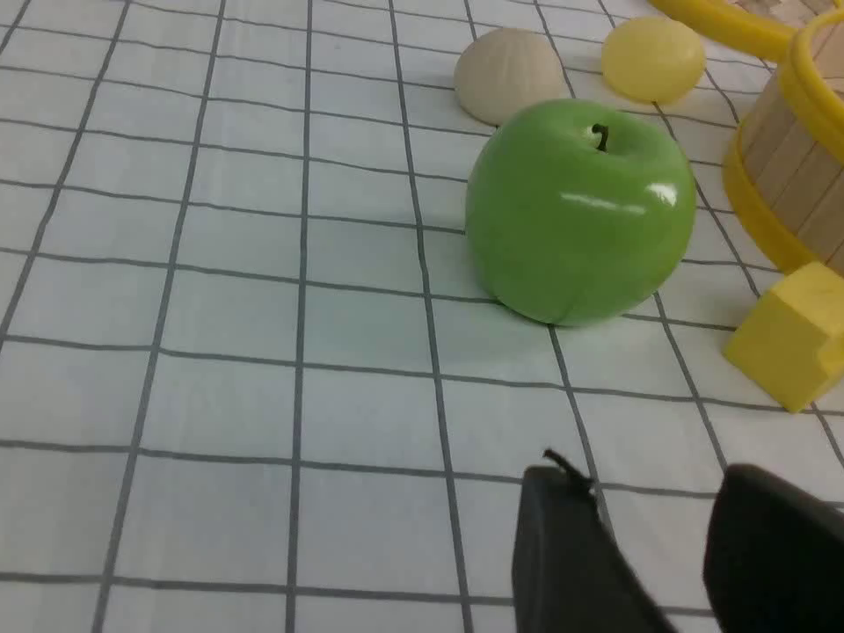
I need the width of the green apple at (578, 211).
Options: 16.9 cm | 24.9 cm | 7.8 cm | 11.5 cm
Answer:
7.8 cm
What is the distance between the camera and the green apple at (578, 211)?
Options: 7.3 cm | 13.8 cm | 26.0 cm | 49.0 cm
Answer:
26.0 cm
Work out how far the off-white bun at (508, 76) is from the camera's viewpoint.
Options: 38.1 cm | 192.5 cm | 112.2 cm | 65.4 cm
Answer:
38.1 cm
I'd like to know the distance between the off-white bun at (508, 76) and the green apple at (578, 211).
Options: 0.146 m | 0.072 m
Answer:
0.146 m
